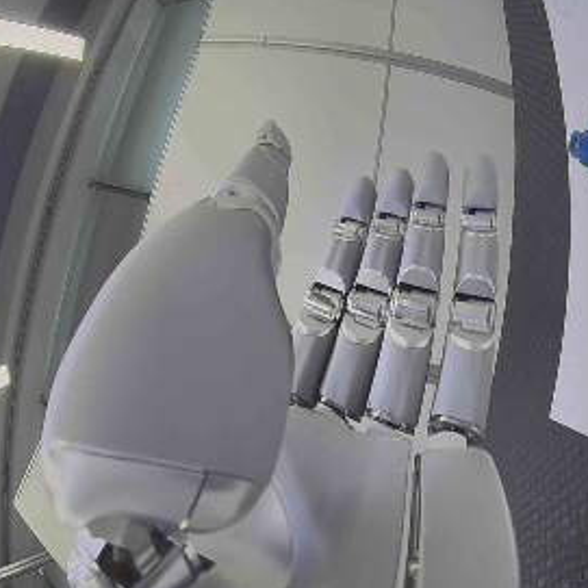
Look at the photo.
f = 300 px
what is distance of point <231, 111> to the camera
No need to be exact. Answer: 105 cm
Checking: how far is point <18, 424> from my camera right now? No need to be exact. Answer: 130 cm
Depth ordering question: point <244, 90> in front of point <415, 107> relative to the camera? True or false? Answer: False
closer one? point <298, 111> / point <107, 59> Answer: Point <298, 111>
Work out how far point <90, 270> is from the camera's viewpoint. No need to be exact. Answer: 154 cm
